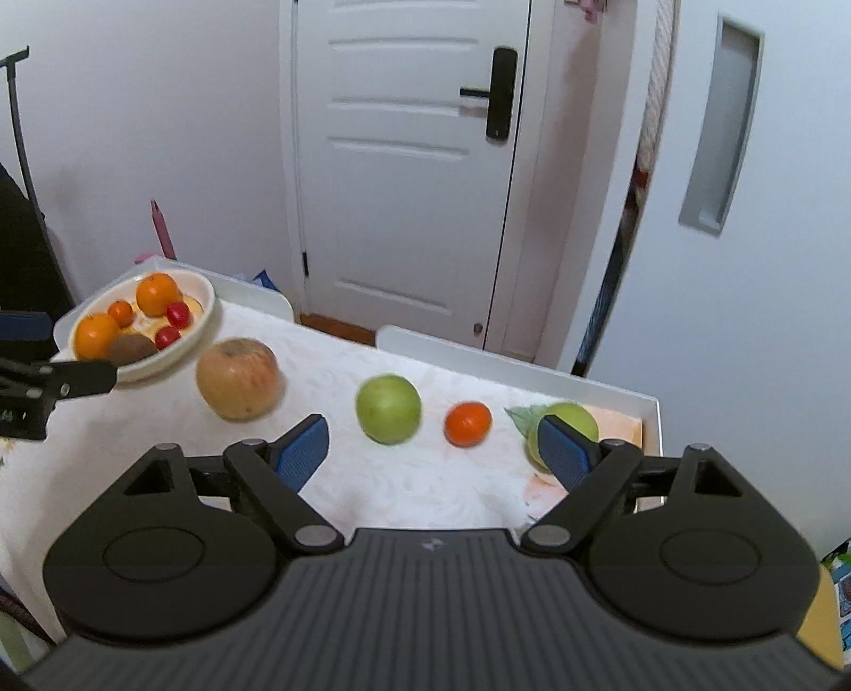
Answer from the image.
If the camera wanted to lean toward the brown kiwi, which way would it lean, left or right?
a. left
b. right
a
In standard image pixel coordinates, would the check x(the brown kiwi) < x(the green apple) pass?
a. yes
b. no
a
